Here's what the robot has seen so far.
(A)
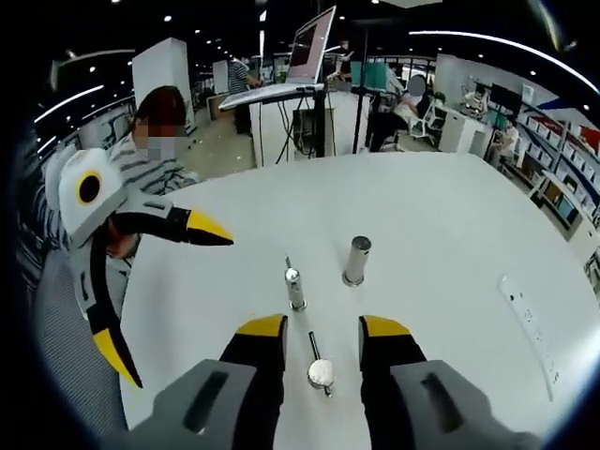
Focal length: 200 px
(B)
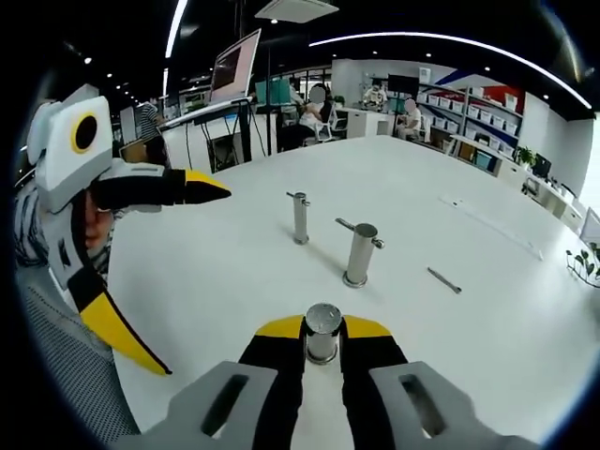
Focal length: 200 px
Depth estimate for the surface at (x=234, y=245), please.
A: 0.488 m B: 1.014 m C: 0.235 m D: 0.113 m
C
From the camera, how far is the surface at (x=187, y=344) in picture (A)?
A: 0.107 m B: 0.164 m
B
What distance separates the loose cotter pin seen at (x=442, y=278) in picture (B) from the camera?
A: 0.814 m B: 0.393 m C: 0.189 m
C
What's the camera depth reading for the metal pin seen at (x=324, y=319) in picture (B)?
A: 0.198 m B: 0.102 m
B
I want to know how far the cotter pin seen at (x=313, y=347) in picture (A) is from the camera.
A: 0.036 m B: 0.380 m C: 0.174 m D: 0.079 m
C
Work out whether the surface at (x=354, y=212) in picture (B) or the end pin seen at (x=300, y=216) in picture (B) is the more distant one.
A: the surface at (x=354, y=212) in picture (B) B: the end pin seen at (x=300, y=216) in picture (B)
A
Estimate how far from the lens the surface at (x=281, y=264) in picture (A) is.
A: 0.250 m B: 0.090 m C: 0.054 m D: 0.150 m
A
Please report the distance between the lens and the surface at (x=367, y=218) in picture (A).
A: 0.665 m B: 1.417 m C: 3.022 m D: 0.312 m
D
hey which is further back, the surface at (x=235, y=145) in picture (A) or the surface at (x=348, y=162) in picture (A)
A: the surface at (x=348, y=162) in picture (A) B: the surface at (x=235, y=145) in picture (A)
B
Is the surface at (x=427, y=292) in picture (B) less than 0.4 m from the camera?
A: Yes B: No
A
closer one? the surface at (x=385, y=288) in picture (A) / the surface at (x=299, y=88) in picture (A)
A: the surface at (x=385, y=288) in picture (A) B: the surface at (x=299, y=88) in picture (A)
A
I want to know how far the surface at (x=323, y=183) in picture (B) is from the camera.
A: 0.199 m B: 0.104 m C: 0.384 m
C
